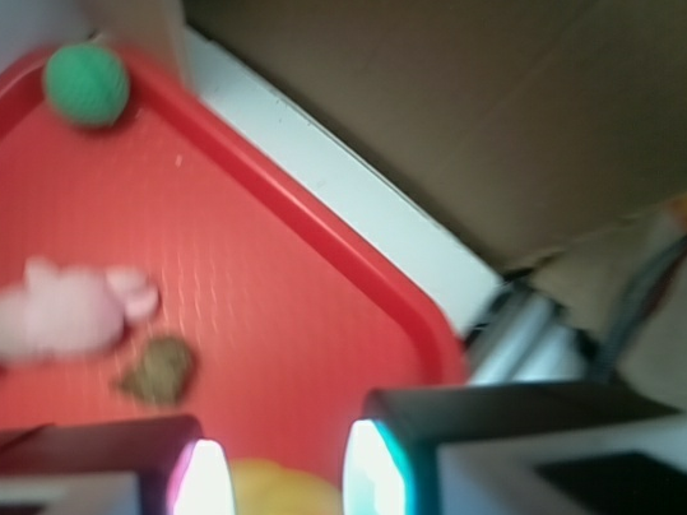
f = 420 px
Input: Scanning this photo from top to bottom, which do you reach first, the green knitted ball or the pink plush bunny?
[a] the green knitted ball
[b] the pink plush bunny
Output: a
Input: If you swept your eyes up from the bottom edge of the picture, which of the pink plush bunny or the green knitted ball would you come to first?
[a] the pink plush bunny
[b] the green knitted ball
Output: a
